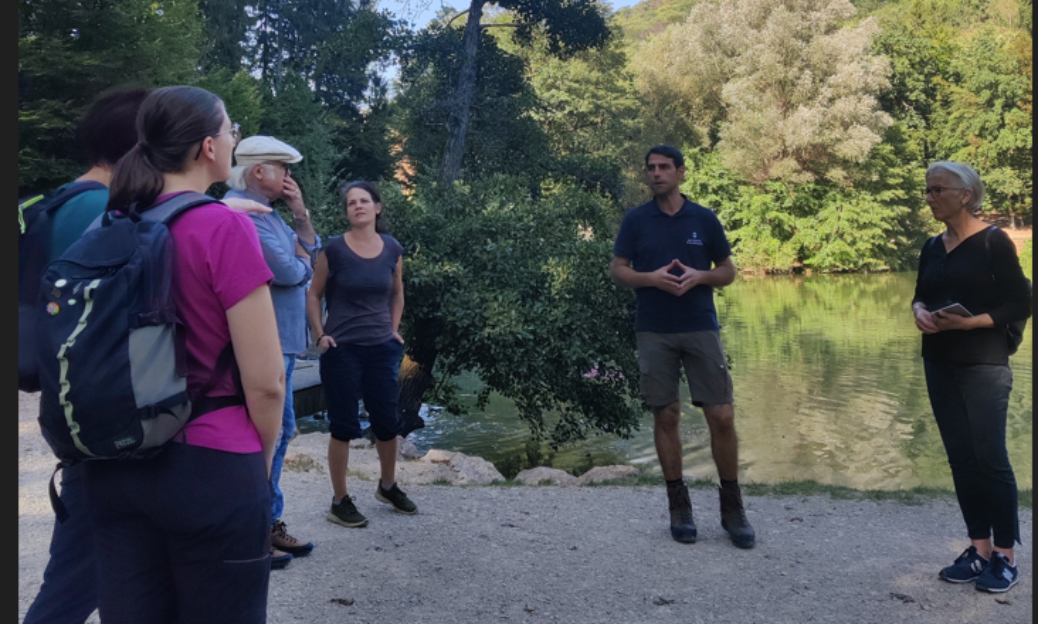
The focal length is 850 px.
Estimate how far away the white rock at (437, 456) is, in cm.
812.5
